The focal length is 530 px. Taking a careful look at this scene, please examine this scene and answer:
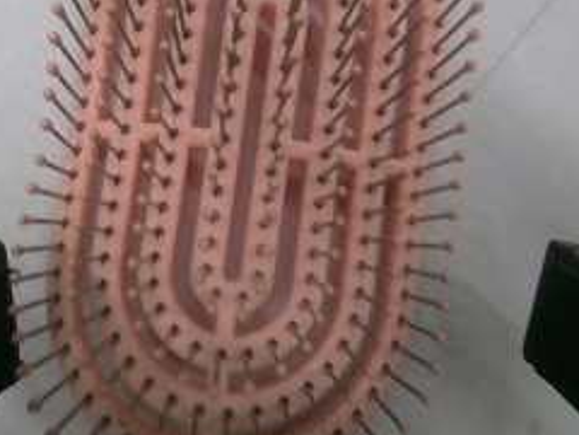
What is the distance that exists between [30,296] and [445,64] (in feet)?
0.322

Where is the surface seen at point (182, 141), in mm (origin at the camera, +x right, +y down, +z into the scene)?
(-20, -14, 98)

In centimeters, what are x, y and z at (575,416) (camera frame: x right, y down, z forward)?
(5.9, 4.2, 11.5)

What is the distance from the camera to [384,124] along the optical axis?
0.108 meters

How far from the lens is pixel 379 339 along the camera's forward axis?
0.104 m

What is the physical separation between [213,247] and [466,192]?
0.056 m

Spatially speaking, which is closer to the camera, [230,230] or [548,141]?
[230,230]

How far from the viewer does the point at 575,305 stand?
0.083m

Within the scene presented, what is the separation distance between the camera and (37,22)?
0.354 ft

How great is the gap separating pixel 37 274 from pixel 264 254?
48 mm

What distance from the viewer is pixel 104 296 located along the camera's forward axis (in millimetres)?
96

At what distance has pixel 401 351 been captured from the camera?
10.7 cm

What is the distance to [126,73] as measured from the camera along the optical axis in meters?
0.101

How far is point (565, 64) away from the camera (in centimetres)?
12.0

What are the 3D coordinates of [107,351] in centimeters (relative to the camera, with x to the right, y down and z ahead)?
(-3.6, 2.6, 9.8)

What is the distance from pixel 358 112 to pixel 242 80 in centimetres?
2.4

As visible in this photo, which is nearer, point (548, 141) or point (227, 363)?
point (227, 363)

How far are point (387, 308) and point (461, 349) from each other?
0.84 inches

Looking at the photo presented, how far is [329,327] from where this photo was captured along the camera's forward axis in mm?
101

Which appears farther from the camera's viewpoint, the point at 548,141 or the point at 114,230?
the point at 548,141

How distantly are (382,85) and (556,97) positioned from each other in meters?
0.040
